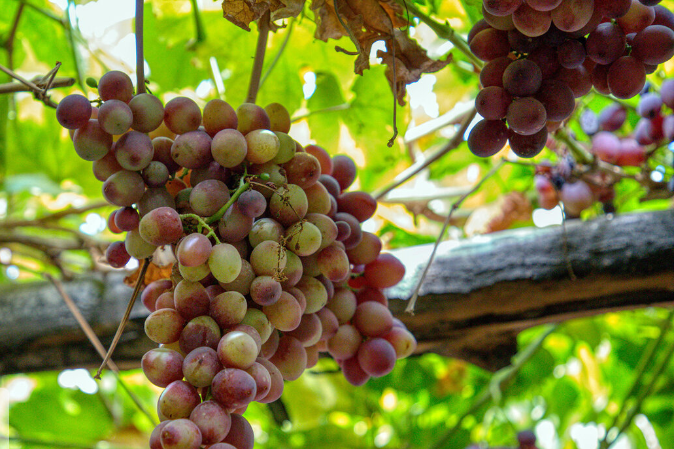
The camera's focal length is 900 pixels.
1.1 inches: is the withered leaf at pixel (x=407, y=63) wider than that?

Yes.

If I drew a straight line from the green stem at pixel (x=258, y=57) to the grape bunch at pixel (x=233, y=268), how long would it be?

Approx. 7.0 inches.

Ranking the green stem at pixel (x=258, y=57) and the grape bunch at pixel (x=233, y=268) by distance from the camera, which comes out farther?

The green stem.

